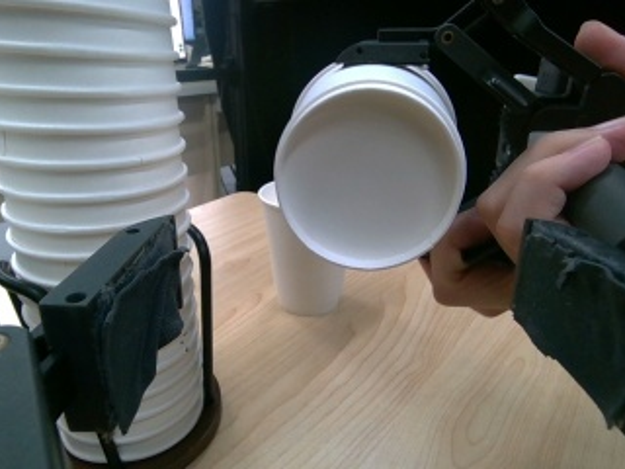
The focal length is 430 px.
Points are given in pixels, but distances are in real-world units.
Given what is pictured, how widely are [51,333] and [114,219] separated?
12.2cm

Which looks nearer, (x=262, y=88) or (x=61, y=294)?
(x=61, y=294)

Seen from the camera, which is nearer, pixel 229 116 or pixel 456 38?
pixel 456 38

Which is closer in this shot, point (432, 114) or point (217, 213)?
point (432, 114)

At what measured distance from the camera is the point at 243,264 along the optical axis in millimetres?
475

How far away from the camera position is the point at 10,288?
7.47 inches

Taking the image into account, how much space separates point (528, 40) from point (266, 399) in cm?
25.8

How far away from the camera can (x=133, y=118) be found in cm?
17.7

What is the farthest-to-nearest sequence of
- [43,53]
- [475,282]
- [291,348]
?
1. [291,348]
2. [475,282]
3. [43,53]

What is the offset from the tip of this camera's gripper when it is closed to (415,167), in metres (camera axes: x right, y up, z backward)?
(0.023, 0.022, -0.015)

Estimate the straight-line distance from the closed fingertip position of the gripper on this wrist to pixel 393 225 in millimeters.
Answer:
31

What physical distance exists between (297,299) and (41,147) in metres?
0.25

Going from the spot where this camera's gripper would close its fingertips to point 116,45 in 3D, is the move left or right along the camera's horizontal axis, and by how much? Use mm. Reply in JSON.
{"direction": "left", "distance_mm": 85}

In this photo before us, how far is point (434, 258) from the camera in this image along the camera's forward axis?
191mm

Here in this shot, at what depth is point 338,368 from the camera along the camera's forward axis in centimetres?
32.6

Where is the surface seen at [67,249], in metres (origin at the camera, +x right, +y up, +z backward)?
(-0.107, -0.006, -0.181)

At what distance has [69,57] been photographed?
15.6cm

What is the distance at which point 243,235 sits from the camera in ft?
1.80

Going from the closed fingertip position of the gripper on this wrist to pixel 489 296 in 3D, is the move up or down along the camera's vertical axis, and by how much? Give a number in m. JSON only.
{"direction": "down", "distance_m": 0.025}

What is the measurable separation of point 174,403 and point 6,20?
0.647ft

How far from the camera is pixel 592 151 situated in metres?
0.13

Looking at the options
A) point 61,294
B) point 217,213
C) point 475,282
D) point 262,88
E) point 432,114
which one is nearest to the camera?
point 61,294

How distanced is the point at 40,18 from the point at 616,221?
0.20 m

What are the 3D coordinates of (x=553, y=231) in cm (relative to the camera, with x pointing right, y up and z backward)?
(4.8, 0.1, -8.5)

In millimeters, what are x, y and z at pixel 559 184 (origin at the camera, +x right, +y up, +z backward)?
(77, 15, -133)

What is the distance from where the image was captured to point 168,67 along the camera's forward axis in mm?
193

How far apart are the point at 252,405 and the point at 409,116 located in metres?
0.24
